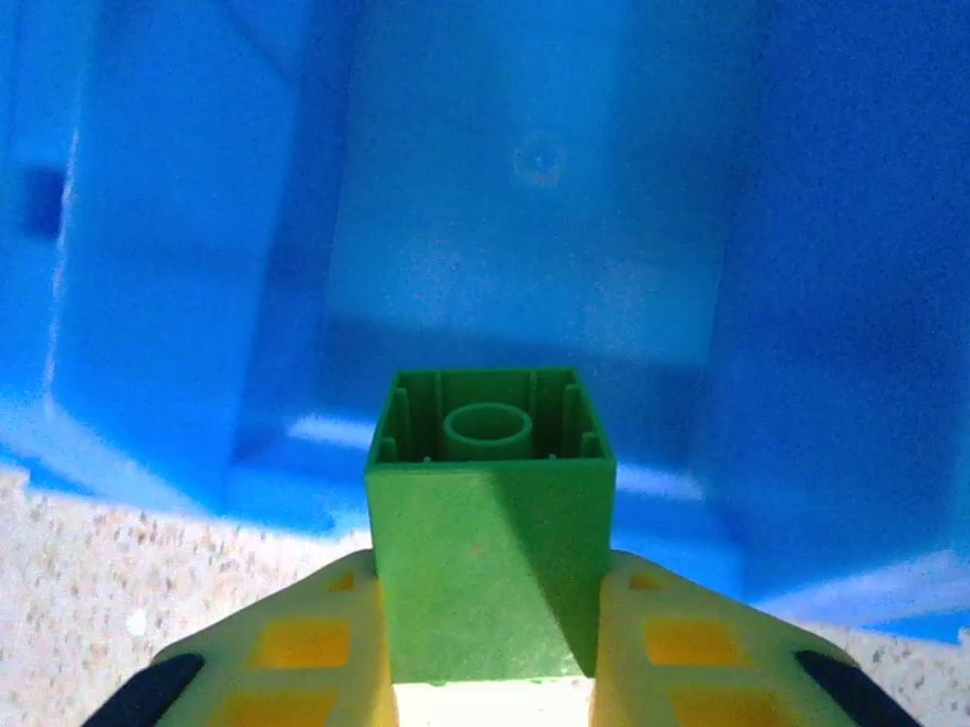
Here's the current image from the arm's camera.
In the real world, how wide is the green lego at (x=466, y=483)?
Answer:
31mm
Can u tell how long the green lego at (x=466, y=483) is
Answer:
47mm
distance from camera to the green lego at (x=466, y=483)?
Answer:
76mm
